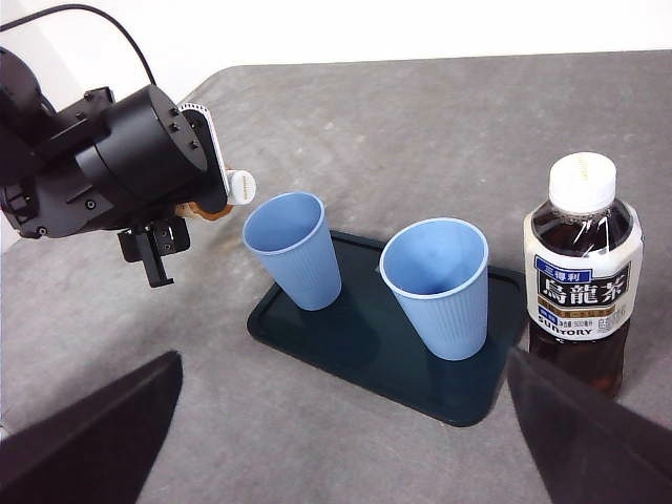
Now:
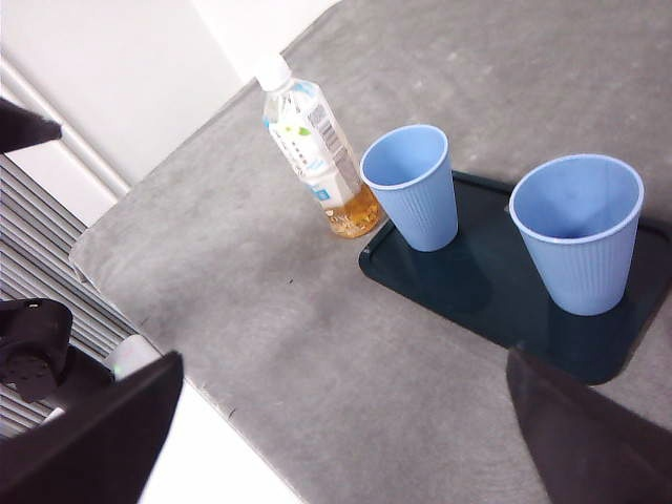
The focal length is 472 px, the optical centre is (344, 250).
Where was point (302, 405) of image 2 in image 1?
[191, 487]
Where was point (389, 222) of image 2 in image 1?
[275, 284]
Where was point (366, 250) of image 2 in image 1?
[255, 313]
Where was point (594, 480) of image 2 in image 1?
on the gripper
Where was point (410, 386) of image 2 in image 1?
[302, 451]
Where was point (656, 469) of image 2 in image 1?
on the gripper
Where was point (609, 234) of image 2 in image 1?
[465, 287]
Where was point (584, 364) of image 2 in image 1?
[459, 408]
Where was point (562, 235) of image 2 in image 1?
[428, 291]
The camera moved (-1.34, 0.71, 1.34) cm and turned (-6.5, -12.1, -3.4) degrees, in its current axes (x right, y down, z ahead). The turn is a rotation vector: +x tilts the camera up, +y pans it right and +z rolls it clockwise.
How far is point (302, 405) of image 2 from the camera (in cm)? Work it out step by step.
In image 1: (191, 487)
Lens distortion: small
Corrected for the turn = (191, 487) rotated by (6.5, 12.1, 3.4) degrees = (289, 409)
Parallax in x = 289 - 302 = -13 px
Pixels from centre = 289 - 344 = -55 px
Depth = (focal length * move right - pixels from centre * move ahead) / parallax = (472 * (-1.34) - (-55) * 1.34) / (-13) = (-632.48 - (-73.7)) / (-13) = -558.78 / (-13) = 43.0 cm
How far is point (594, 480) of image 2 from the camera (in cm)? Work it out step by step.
In image 1: it moves with the camera, so can't triangulate
Depth by eye ≈ 8.6 cm
